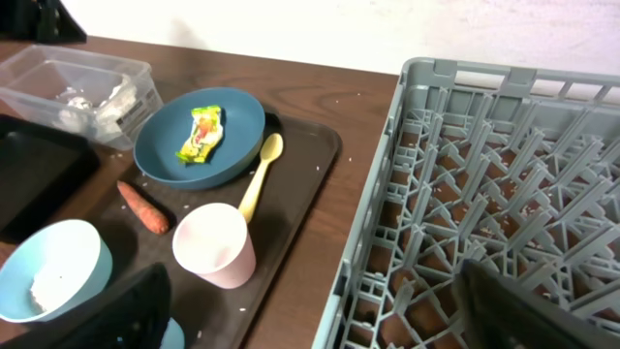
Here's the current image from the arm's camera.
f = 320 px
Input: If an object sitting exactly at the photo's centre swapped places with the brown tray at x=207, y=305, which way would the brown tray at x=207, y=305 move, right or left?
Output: right
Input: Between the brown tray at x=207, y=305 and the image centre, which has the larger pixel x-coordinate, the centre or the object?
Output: the centre
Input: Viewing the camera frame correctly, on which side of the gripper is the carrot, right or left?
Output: left
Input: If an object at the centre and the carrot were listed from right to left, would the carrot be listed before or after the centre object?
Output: after
